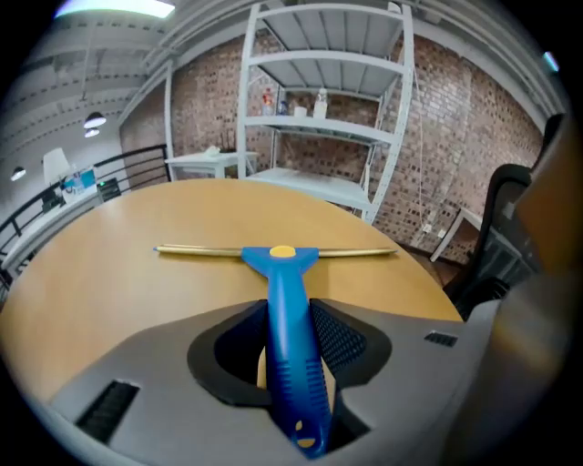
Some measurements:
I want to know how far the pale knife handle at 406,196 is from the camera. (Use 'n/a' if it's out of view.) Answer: n/a
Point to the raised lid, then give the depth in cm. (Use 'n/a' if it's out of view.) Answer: n/a
